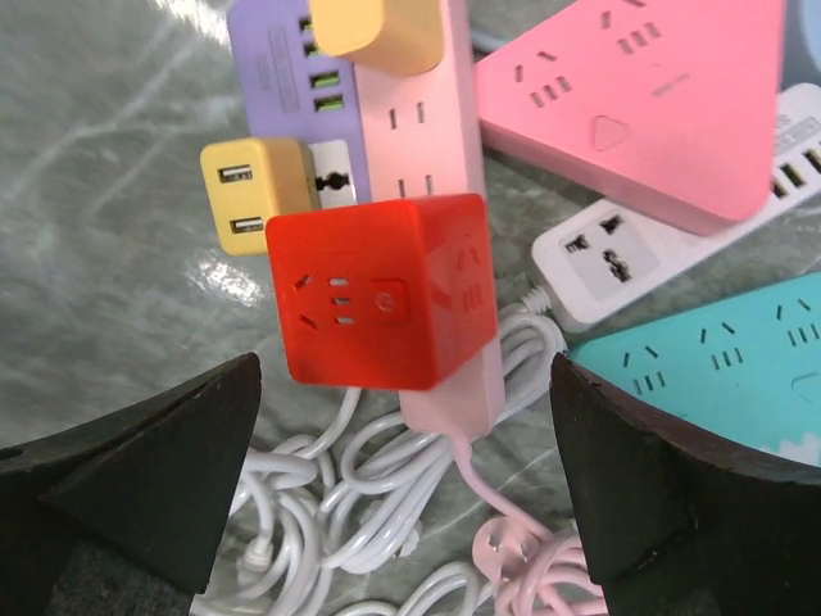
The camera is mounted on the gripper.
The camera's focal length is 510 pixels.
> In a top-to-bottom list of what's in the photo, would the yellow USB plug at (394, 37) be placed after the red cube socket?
no
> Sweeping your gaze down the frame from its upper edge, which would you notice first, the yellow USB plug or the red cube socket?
the yellow USB plug
